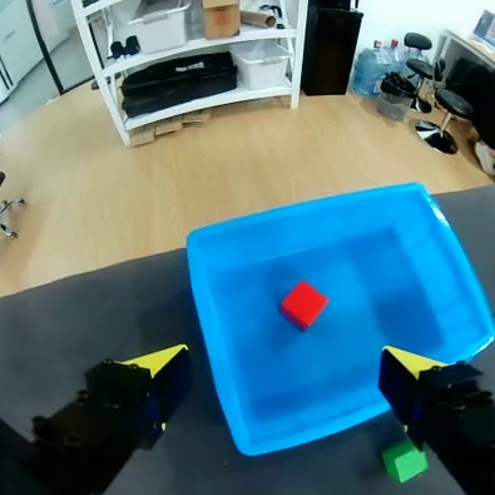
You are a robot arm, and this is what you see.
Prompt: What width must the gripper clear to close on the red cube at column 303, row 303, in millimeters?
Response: 29 mm.

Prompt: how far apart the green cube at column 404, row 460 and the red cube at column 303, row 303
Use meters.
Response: 0.171 m.

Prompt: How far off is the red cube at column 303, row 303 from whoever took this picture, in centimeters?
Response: 21.2 cm.

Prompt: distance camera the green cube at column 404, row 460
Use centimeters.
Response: 15.6 cm.

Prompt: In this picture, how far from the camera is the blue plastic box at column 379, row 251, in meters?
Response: 0.270 m.

